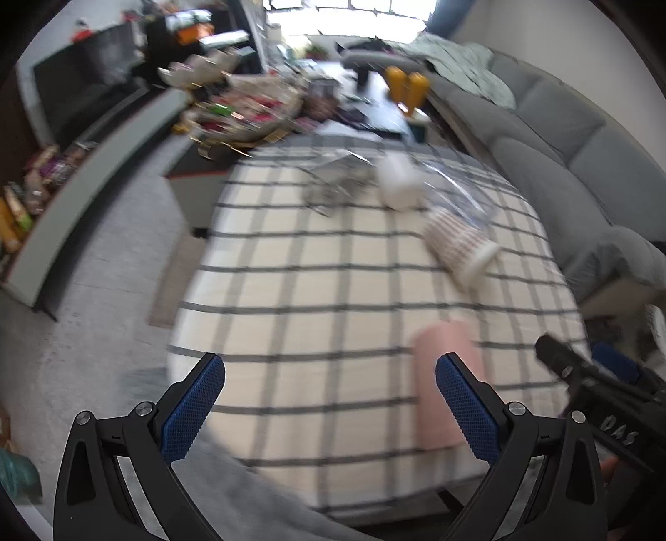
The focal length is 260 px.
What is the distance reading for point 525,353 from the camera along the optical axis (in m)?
0.248

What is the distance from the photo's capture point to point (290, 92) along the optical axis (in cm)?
56.2

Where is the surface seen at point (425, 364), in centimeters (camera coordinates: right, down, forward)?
(9.0, 7.6, 22.0)

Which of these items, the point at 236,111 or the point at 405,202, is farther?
the point at 236,111

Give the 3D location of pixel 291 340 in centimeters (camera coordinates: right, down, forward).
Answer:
(-3.9, 5.8, 25.2)

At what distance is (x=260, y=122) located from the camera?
0.481m

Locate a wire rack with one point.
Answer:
(333, 182)

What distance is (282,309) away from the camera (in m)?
0.268

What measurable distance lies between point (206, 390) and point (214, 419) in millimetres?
160

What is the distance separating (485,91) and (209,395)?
2221mm

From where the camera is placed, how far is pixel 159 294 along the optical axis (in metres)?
0.809

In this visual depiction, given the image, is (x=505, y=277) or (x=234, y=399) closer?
(x=234, y=399)

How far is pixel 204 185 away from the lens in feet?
1.870

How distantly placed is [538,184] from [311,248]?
92.5 cm

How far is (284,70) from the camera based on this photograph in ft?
2.751

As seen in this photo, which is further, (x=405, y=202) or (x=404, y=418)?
(x=405, y=202)

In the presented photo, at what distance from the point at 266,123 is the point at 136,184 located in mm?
1293

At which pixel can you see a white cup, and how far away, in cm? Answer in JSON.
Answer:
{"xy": [400, 182], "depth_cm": 31.5}

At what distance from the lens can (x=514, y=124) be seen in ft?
3.155
